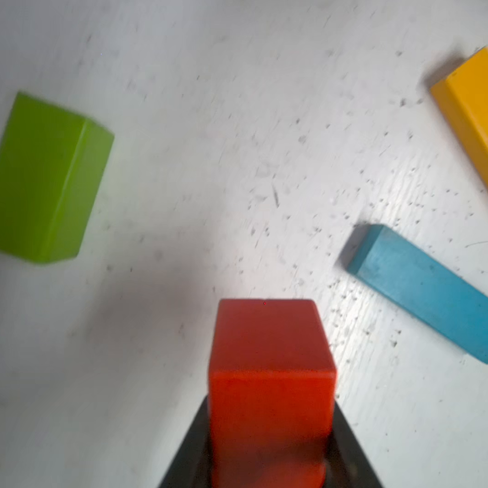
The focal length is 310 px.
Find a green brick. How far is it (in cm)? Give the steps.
Position in the image: (53, 150)
Edges: (20, 257), (66, 110)
Apparent size = √((66 − 20)² + (257 − 110)²) = 154 px
Physical size ≈ 5.9 cm
Depth = focal length × physical size ÷ apparent size = 310 × 5.9 ÷ 154 = 11.9 cm
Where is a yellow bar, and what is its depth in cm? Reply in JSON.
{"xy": [476, 100], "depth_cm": 16.1}
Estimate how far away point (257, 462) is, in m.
0.076
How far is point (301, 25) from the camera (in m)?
0.164
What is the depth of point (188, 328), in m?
0.163
